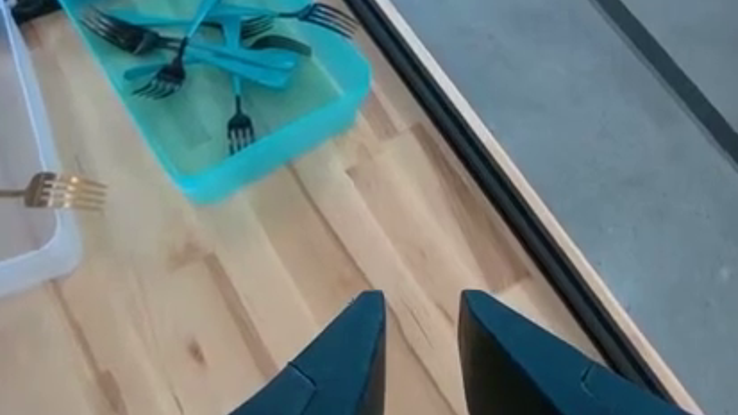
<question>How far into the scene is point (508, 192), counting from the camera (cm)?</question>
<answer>Approximately 51.2 cm.</answer>
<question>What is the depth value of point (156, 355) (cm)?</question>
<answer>Approximately 44.7 cm.</answer>
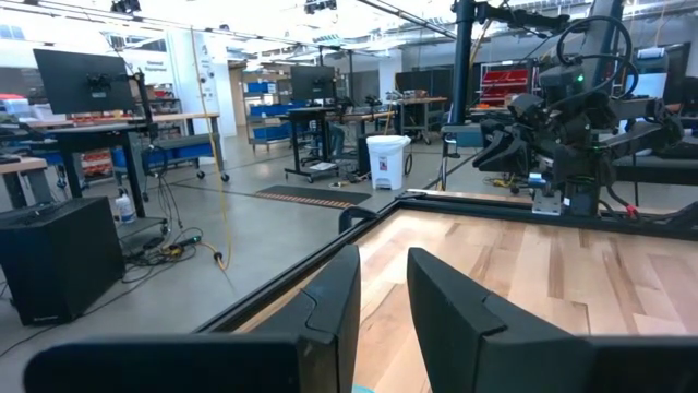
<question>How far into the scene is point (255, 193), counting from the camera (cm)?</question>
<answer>Approximately 427.9 cm.</answer>
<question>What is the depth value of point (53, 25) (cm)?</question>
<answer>Approximately 459.2 cm.</answer>
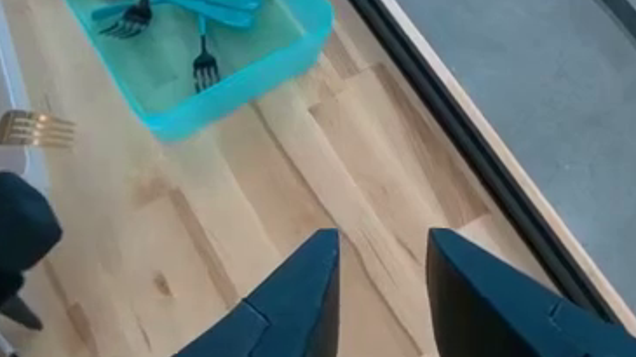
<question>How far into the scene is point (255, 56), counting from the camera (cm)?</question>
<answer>Approximately 53.5 cm.</answer>
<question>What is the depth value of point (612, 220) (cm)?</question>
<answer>Approximately 140.6 cm.</answer>
